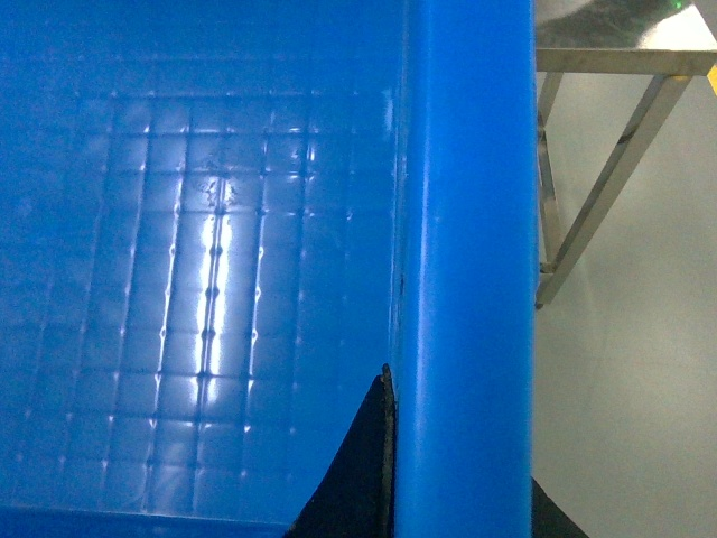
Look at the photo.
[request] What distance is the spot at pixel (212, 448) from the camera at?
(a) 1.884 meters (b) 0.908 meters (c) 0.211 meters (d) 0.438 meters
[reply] c
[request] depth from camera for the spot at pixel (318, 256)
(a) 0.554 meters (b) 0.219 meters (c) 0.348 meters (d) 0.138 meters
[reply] b
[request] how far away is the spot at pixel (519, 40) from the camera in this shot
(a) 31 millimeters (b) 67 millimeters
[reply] b
